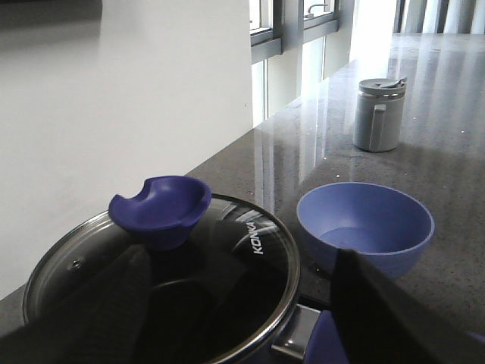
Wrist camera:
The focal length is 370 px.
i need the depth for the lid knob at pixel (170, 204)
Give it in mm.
Along the camera's viewing axis, the lid knob at pixel (170, 204) is 236 millimeters out.

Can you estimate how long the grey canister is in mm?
The estimated length of the grey canister is 143 millimeters.

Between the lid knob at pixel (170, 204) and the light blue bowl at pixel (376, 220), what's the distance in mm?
Measured in 3D, the distance from the lid knob at pixel (170, 204) to the light blue bowl at pixel (376, 220) is 333 millimeters.

